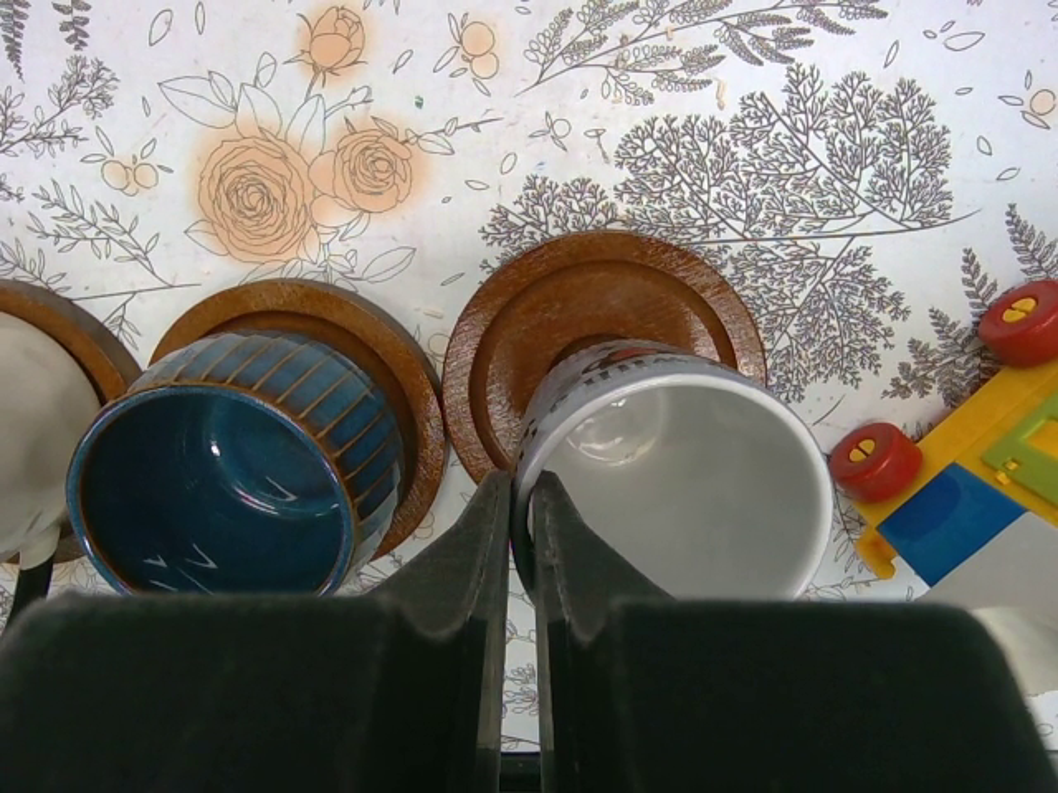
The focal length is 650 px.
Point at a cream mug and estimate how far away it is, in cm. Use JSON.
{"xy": [681, 461], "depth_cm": 18.5}
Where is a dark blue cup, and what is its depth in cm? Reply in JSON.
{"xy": [240, 471], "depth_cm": 23.0}
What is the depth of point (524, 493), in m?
0.128
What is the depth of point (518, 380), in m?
0.223
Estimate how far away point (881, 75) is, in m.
0.197
